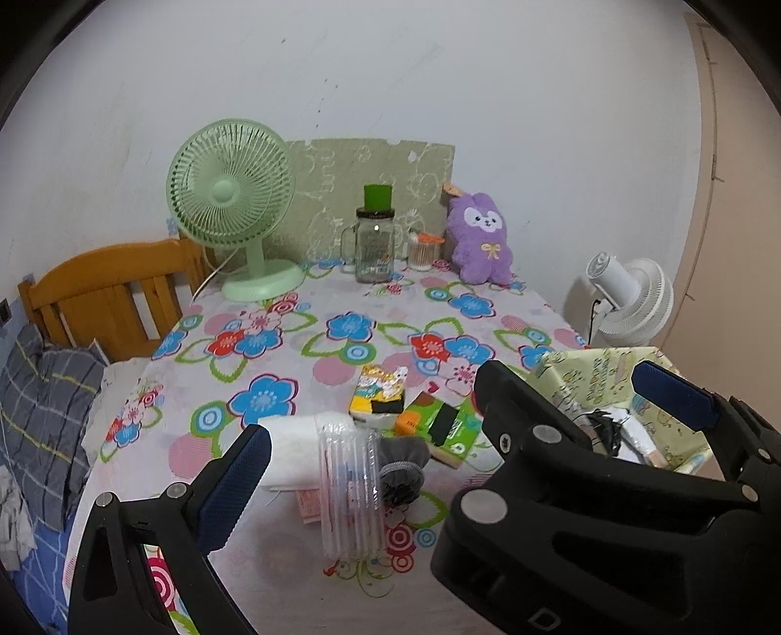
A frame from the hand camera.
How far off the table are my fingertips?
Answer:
137 millimeters
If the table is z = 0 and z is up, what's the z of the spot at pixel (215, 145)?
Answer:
283 millimeters
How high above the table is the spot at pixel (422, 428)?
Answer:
27 millimeters
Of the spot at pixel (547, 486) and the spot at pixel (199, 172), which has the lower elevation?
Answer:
the spot at pixel (547, 486)
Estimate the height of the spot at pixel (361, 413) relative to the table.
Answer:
21 millimeters
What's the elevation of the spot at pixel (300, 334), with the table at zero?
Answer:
0 millimeters
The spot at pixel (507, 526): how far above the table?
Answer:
194 millimeters
